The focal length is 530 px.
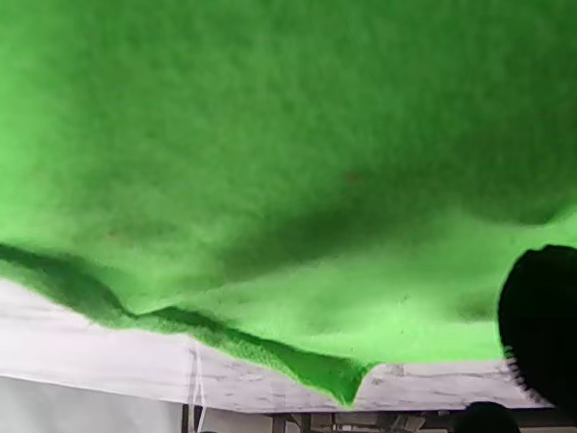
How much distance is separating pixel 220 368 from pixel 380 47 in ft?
0.843

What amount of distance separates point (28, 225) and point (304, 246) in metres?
0.062

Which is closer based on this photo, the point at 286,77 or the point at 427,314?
the point at 286,77

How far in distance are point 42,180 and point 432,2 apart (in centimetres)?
7.5

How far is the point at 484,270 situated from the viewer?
137 mm

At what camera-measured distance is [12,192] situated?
0.345 ft

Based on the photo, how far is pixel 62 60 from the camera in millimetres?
72

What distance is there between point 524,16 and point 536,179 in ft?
0.130

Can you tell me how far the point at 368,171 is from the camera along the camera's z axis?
0.093 m

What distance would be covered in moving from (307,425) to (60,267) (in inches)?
19.84

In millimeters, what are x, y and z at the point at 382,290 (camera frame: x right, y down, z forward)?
(28, 22, 152)

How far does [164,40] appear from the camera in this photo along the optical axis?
6.8cm

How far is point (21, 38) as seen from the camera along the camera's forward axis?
0.068m

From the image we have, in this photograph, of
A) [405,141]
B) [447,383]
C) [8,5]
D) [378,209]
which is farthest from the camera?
[447,383]

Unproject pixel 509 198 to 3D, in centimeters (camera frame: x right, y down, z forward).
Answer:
(4.2, -0.3, 10.0)

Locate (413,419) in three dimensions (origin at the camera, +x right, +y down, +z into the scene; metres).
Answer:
(0.135, 0.219, 0.543)

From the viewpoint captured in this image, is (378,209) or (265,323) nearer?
(378,209)

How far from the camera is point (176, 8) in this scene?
64 mm

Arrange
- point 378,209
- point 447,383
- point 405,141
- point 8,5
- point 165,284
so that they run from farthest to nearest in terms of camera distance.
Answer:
point 447,383 → point 165,284 → point 378,209 → point 405,141 → point 8,5

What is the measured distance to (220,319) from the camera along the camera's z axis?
0.188m

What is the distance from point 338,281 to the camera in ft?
0.478

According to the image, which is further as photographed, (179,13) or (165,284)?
(165,284)

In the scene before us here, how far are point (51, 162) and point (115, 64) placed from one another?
3.1 centimetres
